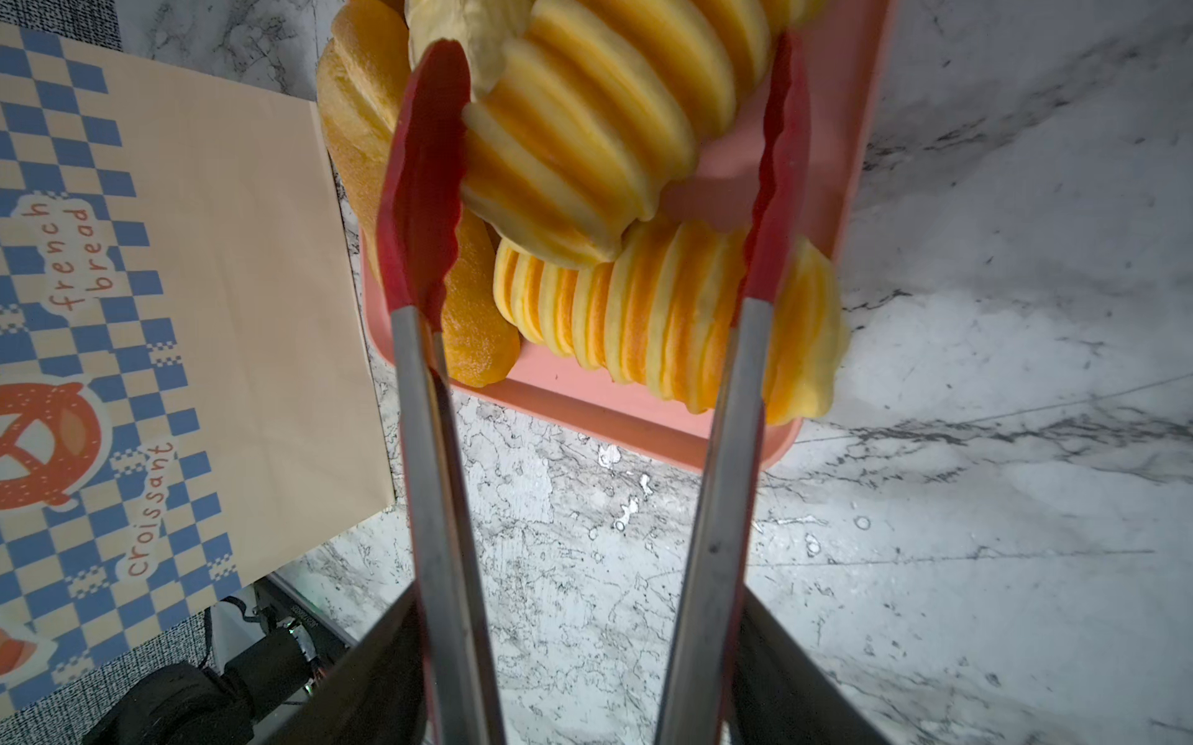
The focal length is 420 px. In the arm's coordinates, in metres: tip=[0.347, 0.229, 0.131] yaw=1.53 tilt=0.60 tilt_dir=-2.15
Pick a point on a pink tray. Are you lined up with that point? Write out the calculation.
Pink tray: at (565, 394)
Where the gripper would land if lowered vertically: (574, 596)
Offset right in the image ≈ -0.072 m
Offset up in the image ≈ 0.008 m
Image right, in the arm's axes = (cos(yaw), sin(yaw)) = (cos(1.53), sin(1.53)) = (0.041, 0.999)
Image up, in the arm's axes = (-sin(yaw), cos(yaw)) = (-0.999, 0.041)
Move = offset right * image right + offset up * image up = -0.072 * (0.041, 0.999) + 0.008 * (-0.999, 0.041) = (-0.011, -0.072) m
New position = tip + move = (0.347, 0.229) + (-0.011, -0.072) = (0.336, 0.157) m
Distance to move = sqrt((-0.011)^2 + (-0.072)^2) = 0.073 m
Lined up (within 0.02 m)? 0.073 >= 0.02, so no
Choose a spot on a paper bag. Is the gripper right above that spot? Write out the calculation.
Paper bag: at (192, 446)
Where the gripper would land if lowered vertically: (574, 596)
Offset right in the image ≈ -0.242 m
Offset up in the image ≈ -0.017 m, after correcting for the viewing angle (in raw pixels, the point is above the landing spot)
Image right, in the arm's axes = (cos(yaw), sin(yaw)) = (cos(1.53), sin(1.53)) = (0.041, 0.999)
Image up, in the arm's axes = (-sin(yaw), cos(yaw)) = (-0.999, 0.041)
Move = offset right * image right + offset up * image up = -0.242 * (0.041, 0.999) + (-0.017) * (-0.999, 0.041) = (0.007, -0.242) m
New position = tip + move = (0.347, 0.229) + (0.007, -0.242) = (0.354, -0.013) m
Distance to move = sqrt(0.007^2 + (-0.242)^2) = 0.242 m
Lined up (within 0.02 m)? 0.242 >= 0.02, so no
